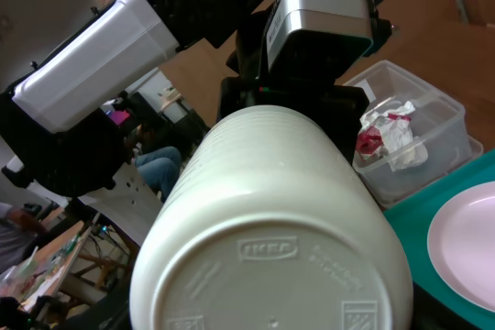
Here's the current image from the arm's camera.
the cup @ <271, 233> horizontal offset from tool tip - 1 millimetre right
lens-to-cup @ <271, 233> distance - 71 millimetres
